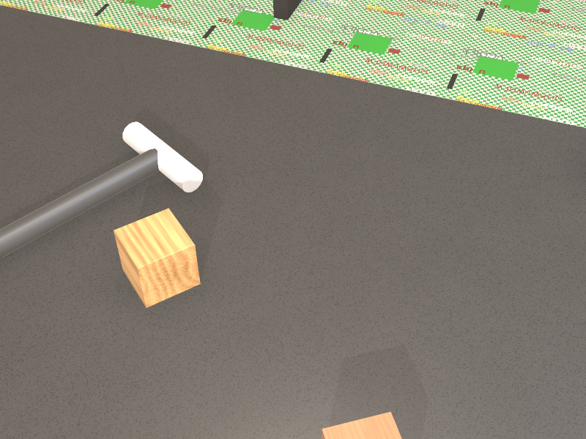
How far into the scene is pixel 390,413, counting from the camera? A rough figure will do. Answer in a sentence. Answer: Pixel 390,413 has a depth from the camera of 62cm.
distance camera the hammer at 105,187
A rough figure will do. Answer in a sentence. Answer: In this image, the depth of the hammer at 105,187 is roughly 84cm.
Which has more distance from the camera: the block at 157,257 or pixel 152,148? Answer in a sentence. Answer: From the camera's viewpoint, the farther of pixel 152,148 and the block at 157,257 is pixel 152,148.
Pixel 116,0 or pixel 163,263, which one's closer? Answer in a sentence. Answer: Looking at pixel 163,263 and pixel 116,0, the camera sits closer to pixel 163,263.
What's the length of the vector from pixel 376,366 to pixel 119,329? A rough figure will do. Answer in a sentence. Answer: The Euclidean distance from pixel 376,366 to pixel 119,329 measures 23cm.
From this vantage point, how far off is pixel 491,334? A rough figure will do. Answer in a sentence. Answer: The camera sees pixel 491,334 at a depth of 73cm.
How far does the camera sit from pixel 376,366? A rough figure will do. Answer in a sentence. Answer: The depth of pixel 376,366 is 71cm.
